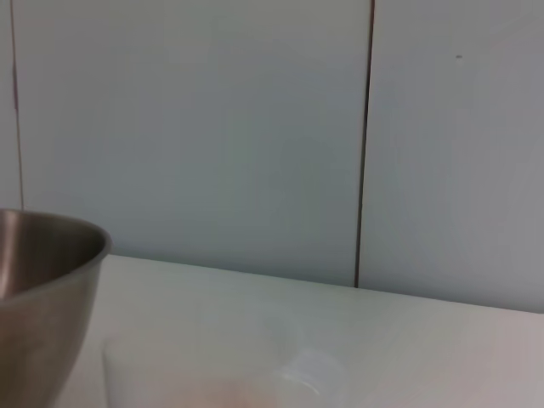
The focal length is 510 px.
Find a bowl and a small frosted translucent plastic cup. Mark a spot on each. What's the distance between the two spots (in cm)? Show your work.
Bowl: pixel (52, 254), depth ≈ 28.4 cm
Small frosted translucent plastic cup: pixel (244, 363), depth ≈ 33.3 cm
Difference across the image ≈ 12.6 cm
Depth difference = 33.3 - 28.4 = 4.9 cm
Straight-line distance = √(difference across the image² + depth difference²) = √(12.6² + 4.9²) = 13.5 cm
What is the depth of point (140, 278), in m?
0.496
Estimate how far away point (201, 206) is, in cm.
53.3
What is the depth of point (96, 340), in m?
0.360
